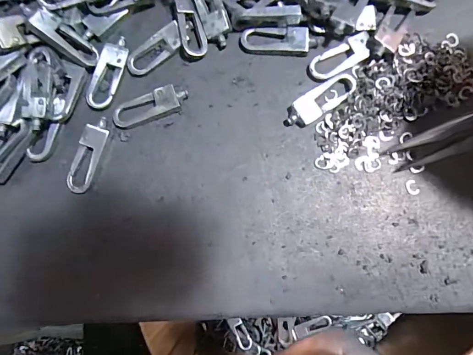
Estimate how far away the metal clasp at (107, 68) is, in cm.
19.6
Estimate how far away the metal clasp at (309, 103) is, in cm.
19.1
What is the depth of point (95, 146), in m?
0.189
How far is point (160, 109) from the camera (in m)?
0.190
